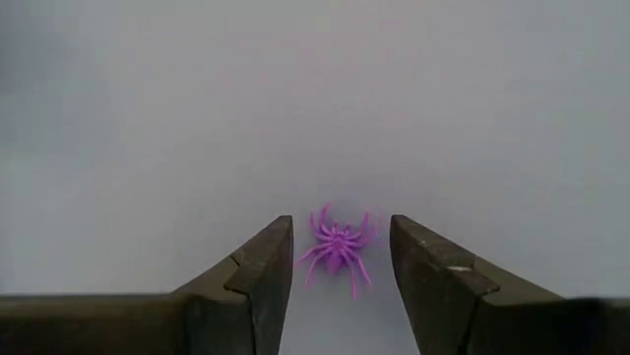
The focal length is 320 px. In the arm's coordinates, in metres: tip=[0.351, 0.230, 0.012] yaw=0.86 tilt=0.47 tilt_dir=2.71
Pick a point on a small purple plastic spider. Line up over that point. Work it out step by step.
Small purple plastic spider: at (342, 240)
Spot straight below the gripper: (346, 229)
Offset right in the picture ≈ -0.002 m
Offset up in the picture ≈ -0.004 m
Picture right, in the arm's axes = (cos(yaw), sin(yaw)) = (cos(0.86), sin(0.86)) = (0.652, 0.758)
Picture up, in the arm's axes = (-sin(yaw), cos(yaw)) = (-0.758, 0.652)
Move = offset right × picture right + offset up × picture up = -0.002 × (0.652, 0.758) + (-0.004) × (-0.758, 0.652) = (0.002, -0.004) m
Goal = tip + move = (0.351, 0.230) + (0.002, -0.004) = (0.353, 0.226) m
Distance to move = √(0.002² + (-0.004)²) = 0.004 m
Lined up before moving (within 0.02 m)? 0.004 < 0.02, so yes
